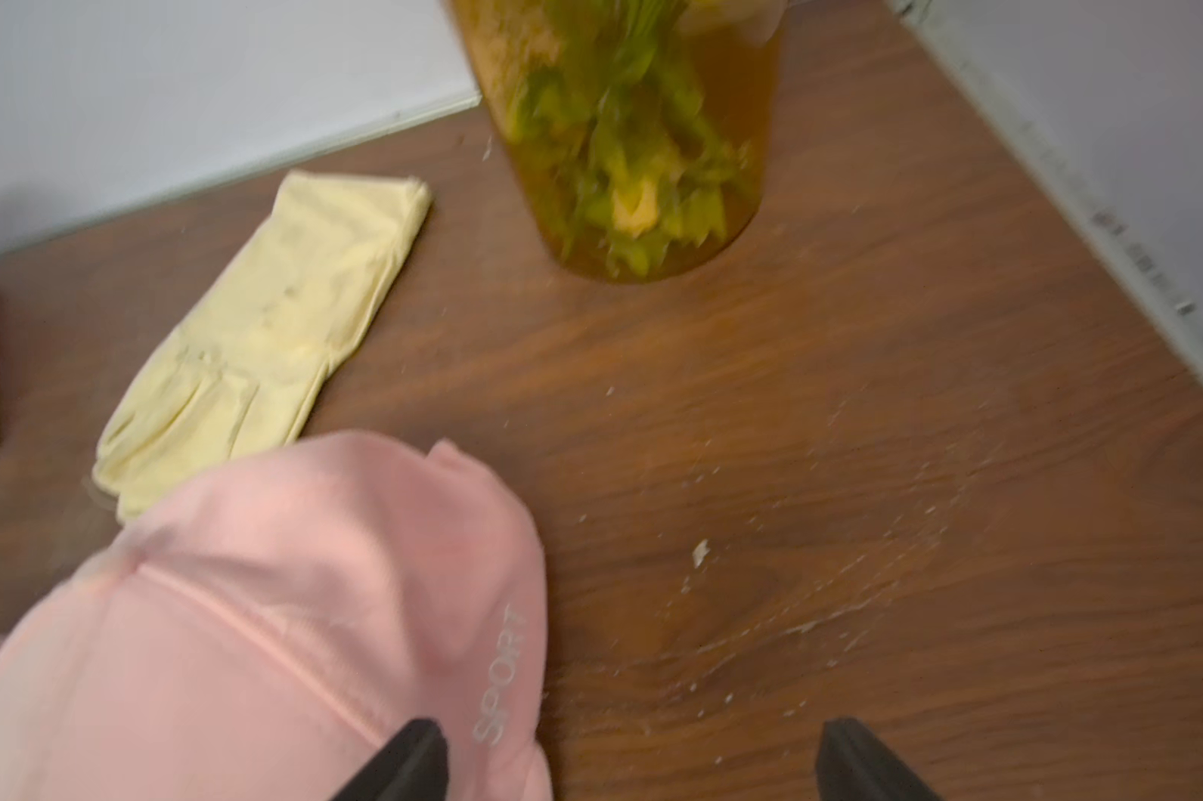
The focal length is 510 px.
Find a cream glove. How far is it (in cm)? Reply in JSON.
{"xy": [218, 398], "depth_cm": 29.7}
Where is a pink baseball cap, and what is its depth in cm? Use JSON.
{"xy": [314, 602], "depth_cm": 14.4}
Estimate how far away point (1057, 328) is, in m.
0.240
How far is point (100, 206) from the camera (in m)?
0.440
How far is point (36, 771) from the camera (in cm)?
11.7
